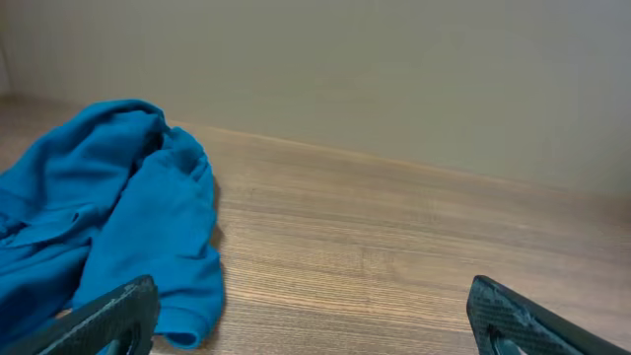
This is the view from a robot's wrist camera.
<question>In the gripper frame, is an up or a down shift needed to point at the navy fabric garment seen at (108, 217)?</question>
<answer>down</answer>
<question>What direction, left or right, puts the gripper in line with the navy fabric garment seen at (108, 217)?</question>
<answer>left</answer>
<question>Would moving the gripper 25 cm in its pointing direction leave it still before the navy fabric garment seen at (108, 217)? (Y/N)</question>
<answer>N</answer>
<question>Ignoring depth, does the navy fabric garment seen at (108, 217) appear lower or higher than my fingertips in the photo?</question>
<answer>higher</answer>
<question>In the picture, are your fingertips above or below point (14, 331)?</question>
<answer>above</answer>
